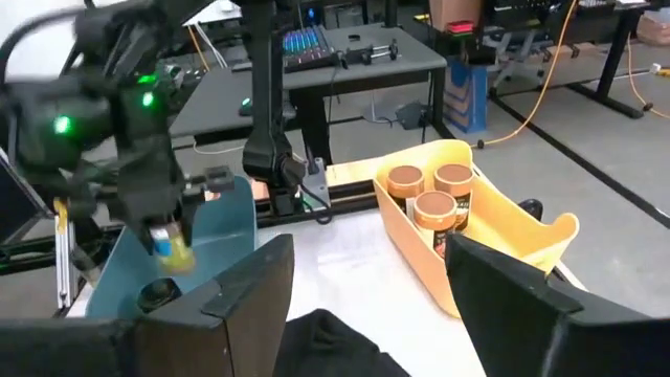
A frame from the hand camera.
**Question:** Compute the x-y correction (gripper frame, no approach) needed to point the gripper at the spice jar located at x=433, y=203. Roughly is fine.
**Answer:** It's 0.11 m right and 0.13 m down in the gripper's frame.

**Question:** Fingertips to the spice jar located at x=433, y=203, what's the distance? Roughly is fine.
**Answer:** It measures 0.37 m.

